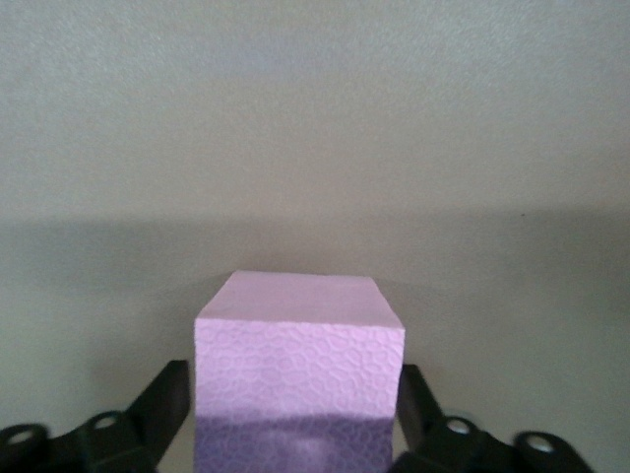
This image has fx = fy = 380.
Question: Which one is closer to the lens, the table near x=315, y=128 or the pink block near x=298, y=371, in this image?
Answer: The pink block

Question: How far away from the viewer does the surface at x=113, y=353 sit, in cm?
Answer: 17.8 cm

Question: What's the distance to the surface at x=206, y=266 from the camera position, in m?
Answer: 0.166 m

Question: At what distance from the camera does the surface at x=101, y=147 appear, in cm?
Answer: 15.2 cm

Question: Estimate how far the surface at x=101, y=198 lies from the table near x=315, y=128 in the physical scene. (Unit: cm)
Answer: 9.3 cm

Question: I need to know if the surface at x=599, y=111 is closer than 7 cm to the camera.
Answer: No

